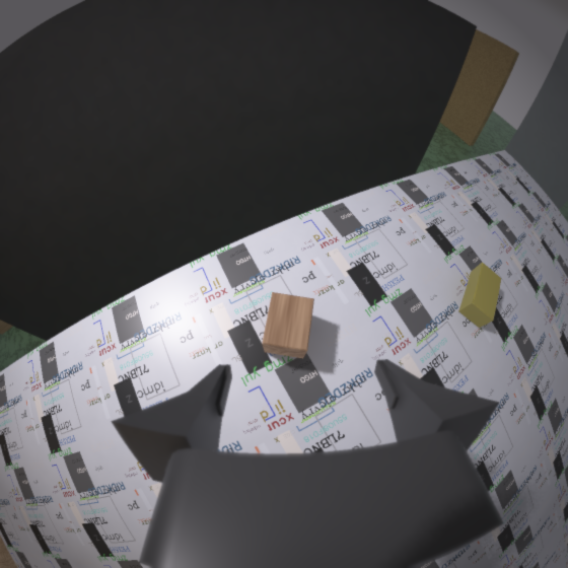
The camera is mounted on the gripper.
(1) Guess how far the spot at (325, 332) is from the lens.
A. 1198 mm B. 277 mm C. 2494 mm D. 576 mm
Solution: B.
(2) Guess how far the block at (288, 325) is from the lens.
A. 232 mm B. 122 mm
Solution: A.
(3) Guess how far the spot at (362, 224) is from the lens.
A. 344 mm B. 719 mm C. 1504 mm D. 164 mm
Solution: A.
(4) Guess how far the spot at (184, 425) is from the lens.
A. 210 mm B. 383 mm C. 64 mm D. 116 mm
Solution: C.
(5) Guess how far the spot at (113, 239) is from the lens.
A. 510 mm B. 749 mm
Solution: A.
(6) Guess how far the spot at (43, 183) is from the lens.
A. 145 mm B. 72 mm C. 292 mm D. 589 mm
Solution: C.
